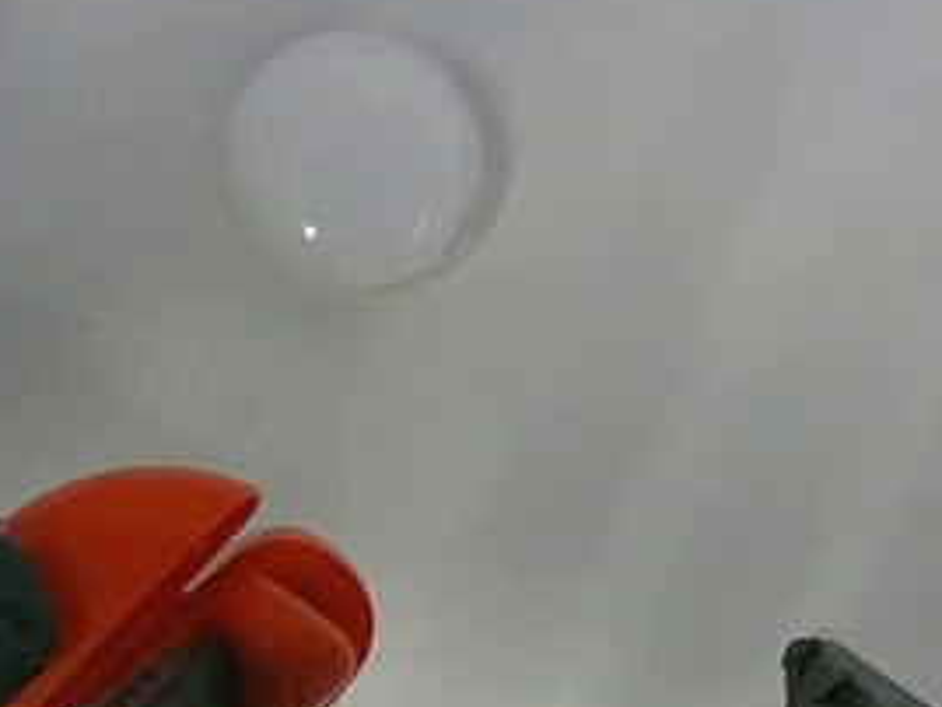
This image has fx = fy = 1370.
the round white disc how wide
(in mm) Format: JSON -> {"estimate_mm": 49}
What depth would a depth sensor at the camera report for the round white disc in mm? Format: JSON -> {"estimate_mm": 257}
